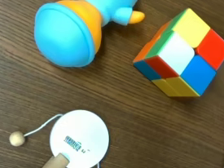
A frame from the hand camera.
[request] How wide does the hand have to open to take the colour cube seen at (183,54), in centimetres? Digits only.
[reply] 6.1
[request] Distance of the white disc rattle seen at (75,146) from the lens, in centimetres? Digits only.
[reply] 21.9
[request] Work out how far the colour cube seen at (183,54) is from the camera's viewpoint. I need it in centimetres. Digits only.
[reply] 20.2
